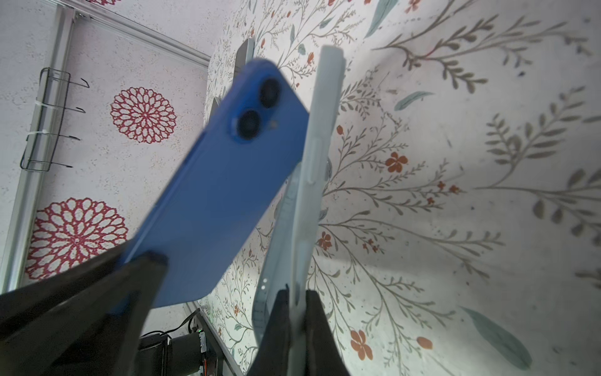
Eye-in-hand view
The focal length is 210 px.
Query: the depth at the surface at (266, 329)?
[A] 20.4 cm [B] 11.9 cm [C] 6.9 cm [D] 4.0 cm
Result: C
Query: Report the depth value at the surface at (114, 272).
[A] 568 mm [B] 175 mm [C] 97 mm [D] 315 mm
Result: C
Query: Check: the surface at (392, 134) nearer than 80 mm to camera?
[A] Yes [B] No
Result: B
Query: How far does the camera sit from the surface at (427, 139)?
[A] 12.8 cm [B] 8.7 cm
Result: A
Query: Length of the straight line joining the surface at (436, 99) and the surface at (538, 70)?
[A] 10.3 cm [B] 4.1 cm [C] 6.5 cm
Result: B
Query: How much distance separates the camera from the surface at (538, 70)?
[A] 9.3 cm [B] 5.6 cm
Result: A
